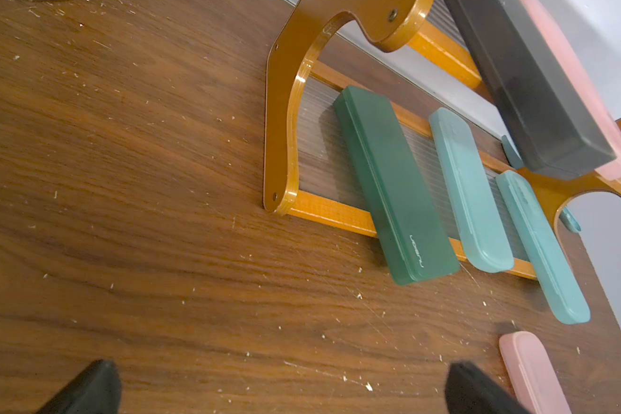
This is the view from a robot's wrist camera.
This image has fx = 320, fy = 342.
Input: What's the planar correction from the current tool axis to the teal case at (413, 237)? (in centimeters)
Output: 10.6 cm to the right, 7.5 cm down
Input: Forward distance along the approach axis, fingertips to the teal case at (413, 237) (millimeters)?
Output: 168 mm
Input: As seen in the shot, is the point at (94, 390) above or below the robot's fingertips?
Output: below
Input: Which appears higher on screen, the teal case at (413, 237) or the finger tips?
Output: the teal case at (413, 237)
